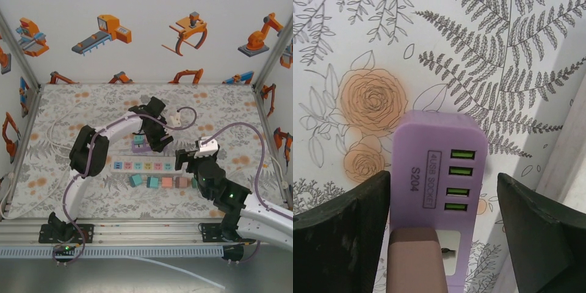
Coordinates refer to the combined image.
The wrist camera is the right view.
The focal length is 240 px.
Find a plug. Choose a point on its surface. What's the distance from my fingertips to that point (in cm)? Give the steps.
Where the fingertips would meet: at (443, 177), depth: about 14.9 cm
Plug: at (416, 261), depth: about 11.2 cm
Forward = object depth - fingertip depth = 11.2 - 14.9 = -3.7 cm
Right of the fingertips: about -1.3 cm
Down from the fingertips: about 3.5 cm
Distance = sqrt(forward^2 + right^2 + down^2) = sqrt((-3.7)^2 + (-1.3)^2 + 3.5^2) = 5.3 cm
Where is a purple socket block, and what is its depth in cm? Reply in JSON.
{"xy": [437, 137], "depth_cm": 11.8}
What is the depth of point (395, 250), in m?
0.118
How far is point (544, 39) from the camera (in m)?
0.136
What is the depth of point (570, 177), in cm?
13.3
